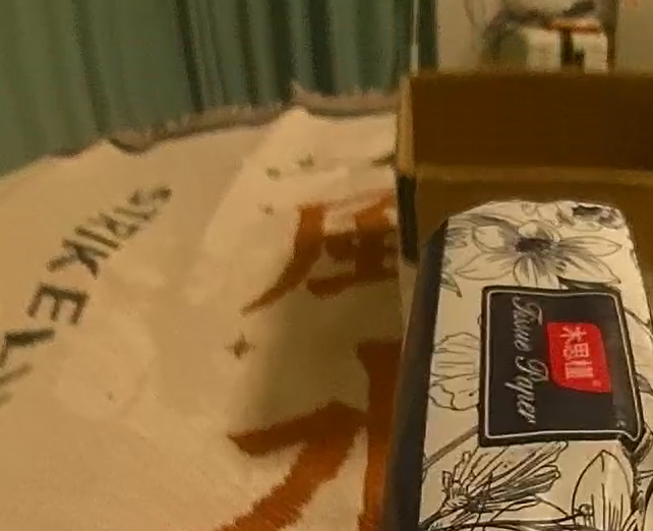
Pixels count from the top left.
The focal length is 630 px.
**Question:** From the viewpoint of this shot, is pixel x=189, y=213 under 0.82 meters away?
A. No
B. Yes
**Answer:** B

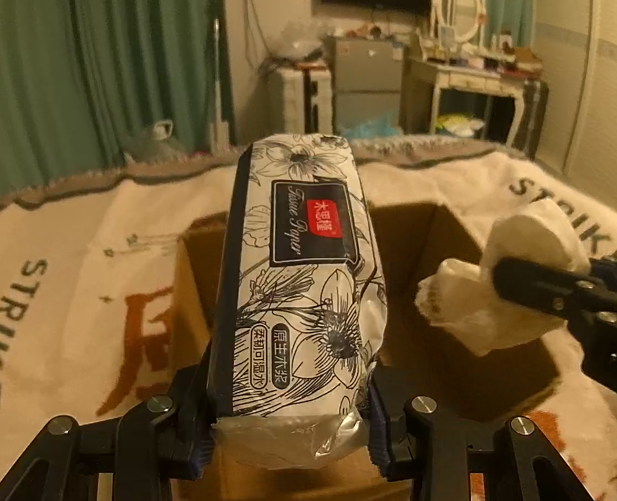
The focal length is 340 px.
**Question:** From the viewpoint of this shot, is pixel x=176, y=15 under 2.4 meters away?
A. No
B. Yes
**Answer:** B

